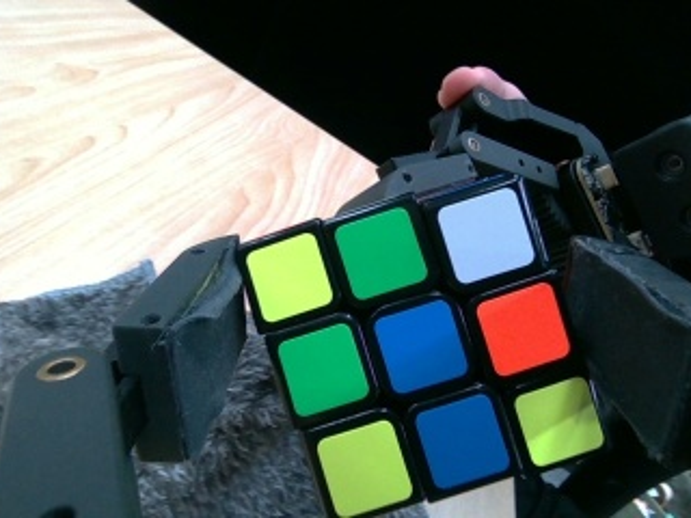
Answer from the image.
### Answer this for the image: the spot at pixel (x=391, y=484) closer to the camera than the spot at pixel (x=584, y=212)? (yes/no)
Yes

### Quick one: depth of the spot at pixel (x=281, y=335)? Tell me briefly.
Roughly 10.0 cm from the viewpoint.

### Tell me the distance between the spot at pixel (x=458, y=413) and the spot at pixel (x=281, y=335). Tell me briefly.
4.1 cm

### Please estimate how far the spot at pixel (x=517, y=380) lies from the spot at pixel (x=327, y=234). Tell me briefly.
~5.2 cm

